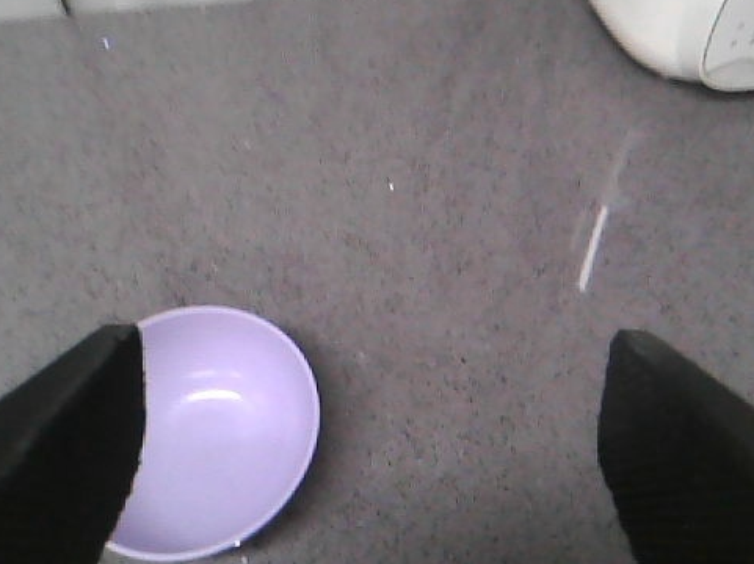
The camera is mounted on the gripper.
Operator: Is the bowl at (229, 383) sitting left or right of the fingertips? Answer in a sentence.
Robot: Relative to my fingers, the bowl at (229, 383) is on my left.
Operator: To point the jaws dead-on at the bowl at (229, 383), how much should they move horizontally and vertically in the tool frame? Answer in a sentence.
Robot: Move the gripper 3.3 in to the left and 8.0 in down.
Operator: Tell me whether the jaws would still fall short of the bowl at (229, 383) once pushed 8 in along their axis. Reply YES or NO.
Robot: YES
